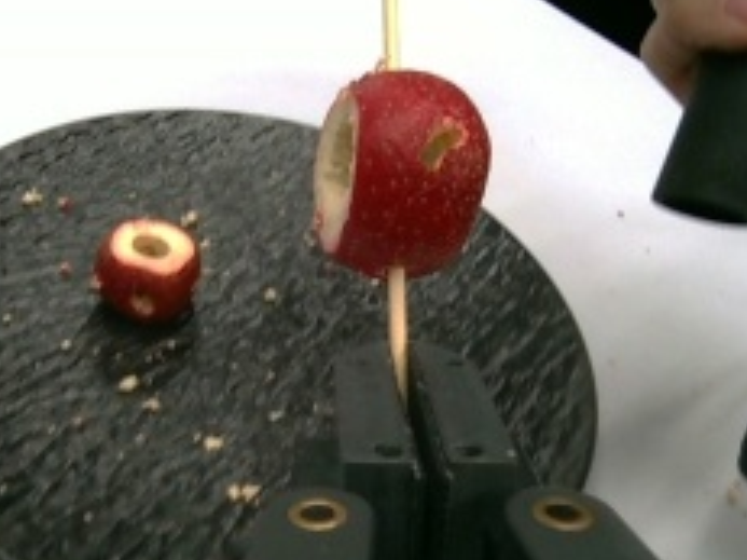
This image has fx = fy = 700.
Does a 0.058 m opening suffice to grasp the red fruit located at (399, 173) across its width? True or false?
true
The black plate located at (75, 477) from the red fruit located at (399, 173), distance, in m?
0.113 m
